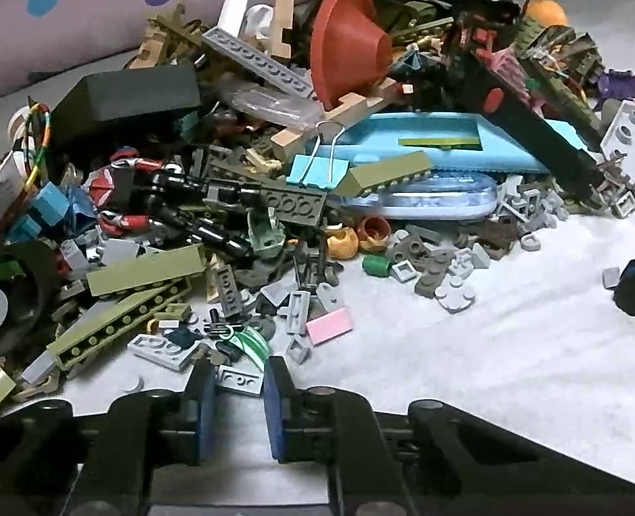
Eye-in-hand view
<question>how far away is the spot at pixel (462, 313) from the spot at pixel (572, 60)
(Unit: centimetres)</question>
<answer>22.6 cm.</answer>
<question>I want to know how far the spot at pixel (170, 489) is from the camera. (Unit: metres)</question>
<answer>0.138 m.</answer>
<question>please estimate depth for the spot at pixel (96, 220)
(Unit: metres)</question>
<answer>0.214 m.</answer>
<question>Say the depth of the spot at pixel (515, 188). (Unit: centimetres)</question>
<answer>22.8 cm.</answer>
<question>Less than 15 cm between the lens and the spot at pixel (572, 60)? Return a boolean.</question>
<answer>False</answer>
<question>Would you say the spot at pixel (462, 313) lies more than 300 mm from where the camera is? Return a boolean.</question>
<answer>False</answer>
